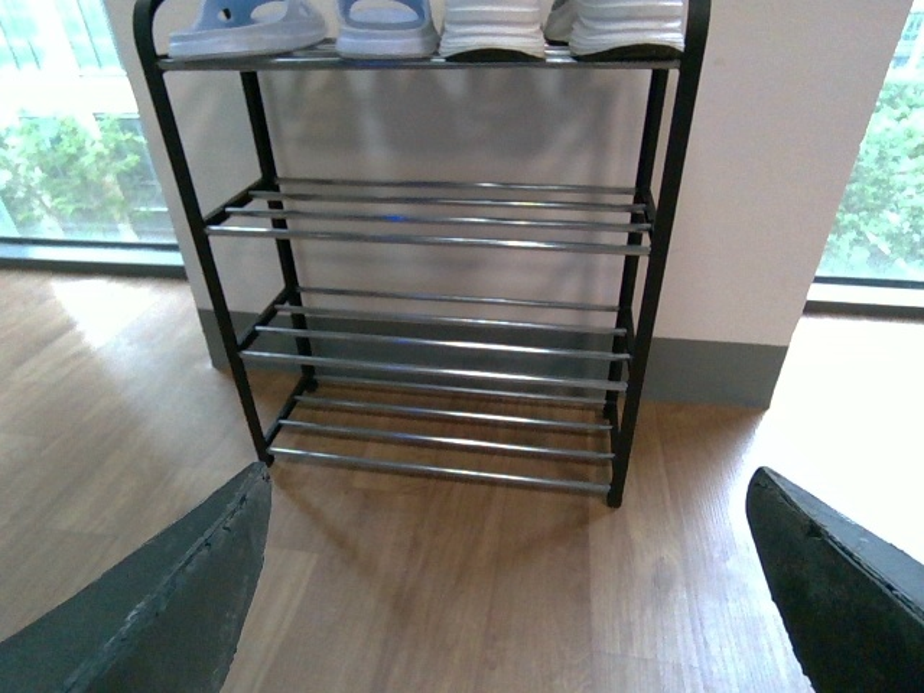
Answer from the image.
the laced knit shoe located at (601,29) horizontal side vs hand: Right
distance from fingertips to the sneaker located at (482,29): 44.9 cm
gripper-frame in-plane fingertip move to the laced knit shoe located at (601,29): 9.7 cm right, 6.6 cm up
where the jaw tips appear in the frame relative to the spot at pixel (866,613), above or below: Above
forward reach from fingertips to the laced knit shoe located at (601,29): 42.7 cm
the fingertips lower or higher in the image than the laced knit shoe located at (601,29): Lower
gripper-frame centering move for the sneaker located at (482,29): 0.7 cm right, 6.5 cm up
